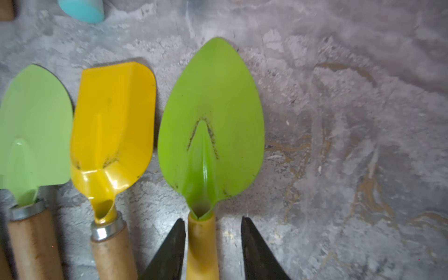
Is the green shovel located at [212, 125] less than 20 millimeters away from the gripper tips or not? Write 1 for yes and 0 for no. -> 0
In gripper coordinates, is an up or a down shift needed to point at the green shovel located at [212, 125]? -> For pointing at the green shovel located at [212, 125], the required vertical shift in the gripper frame is up.
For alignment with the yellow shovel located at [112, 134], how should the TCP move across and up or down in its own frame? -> Go 6.9 centimeters to the left and 4.3 centimeters up.
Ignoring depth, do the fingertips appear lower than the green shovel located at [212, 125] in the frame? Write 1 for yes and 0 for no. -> 1.
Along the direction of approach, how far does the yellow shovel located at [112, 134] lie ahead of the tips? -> About 3.2 centimeters, forward only.
